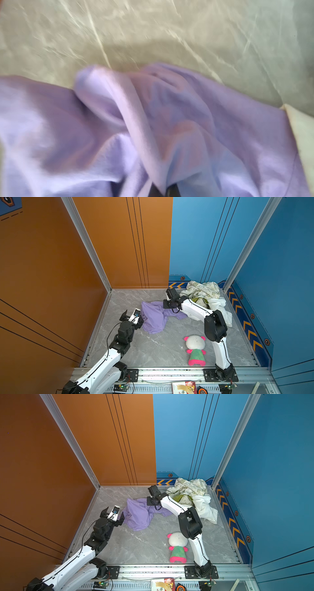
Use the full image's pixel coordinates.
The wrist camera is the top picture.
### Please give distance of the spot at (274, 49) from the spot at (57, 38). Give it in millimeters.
362 millimeters.

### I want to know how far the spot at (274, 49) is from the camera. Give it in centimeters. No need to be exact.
17 centimeters.

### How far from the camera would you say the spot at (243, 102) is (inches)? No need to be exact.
7 inches.

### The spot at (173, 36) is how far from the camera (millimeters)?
219 millimeters.

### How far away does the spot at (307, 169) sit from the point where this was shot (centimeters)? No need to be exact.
11 centimeters.

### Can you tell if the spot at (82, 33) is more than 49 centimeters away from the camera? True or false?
False.

